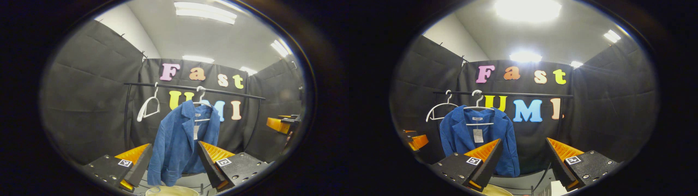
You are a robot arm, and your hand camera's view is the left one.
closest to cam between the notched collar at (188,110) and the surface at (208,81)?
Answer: the notched collar at (188,110)
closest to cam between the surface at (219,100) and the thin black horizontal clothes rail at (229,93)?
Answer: the thin black horizontal clothes rail at (229,93)
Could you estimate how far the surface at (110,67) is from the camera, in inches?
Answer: ~29.4 in
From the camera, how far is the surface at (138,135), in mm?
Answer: ~1026 mm
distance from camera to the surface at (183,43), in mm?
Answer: ~2245 mm
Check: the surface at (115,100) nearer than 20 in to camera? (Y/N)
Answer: N
